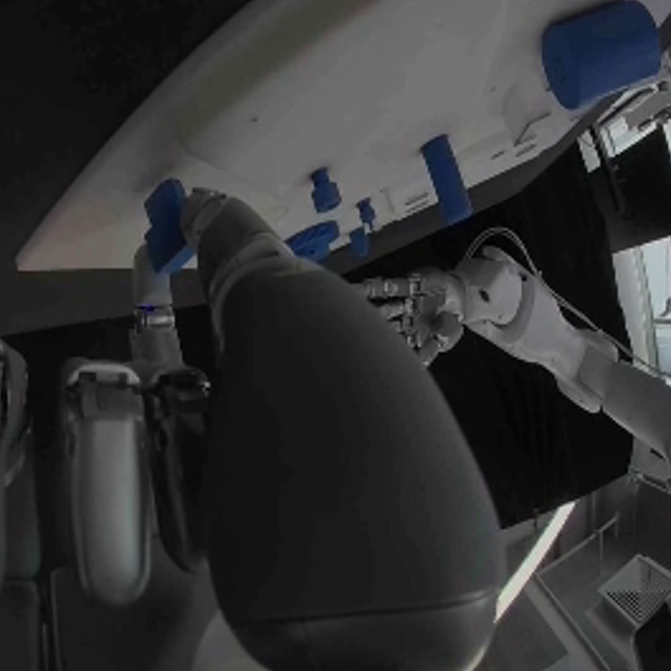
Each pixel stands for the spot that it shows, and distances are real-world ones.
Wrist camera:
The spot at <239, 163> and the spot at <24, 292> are 0.169 m apart.
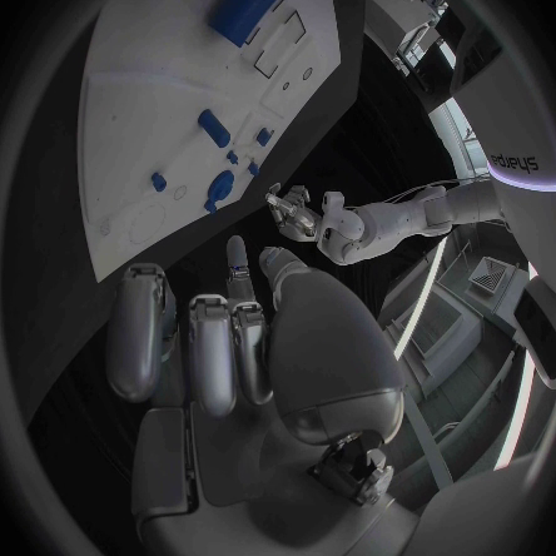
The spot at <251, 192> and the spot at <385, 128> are 1.261 m apart.
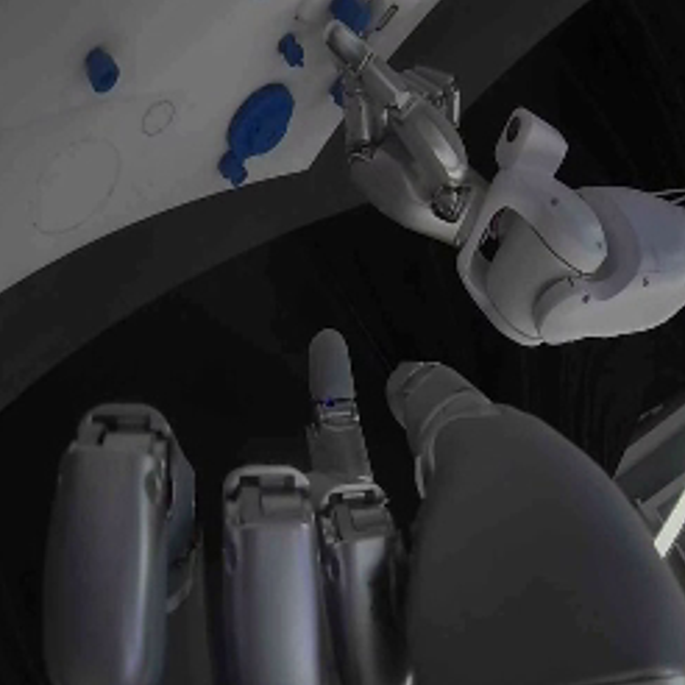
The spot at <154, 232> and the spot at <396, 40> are 0.272 m apart.
